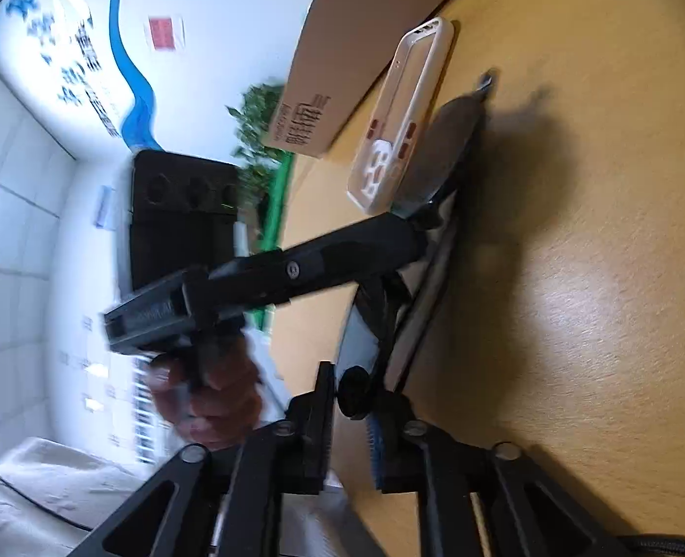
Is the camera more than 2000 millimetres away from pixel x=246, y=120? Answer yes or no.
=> No
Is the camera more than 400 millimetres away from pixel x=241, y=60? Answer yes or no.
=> Yes
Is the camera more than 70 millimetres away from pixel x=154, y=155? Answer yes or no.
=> Yes
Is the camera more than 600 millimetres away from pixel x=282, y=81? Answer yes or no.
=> Yes
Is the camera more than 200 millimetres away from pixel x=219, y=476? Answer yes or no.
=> No
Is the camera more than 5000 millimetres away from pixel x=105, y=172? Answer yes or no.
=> No
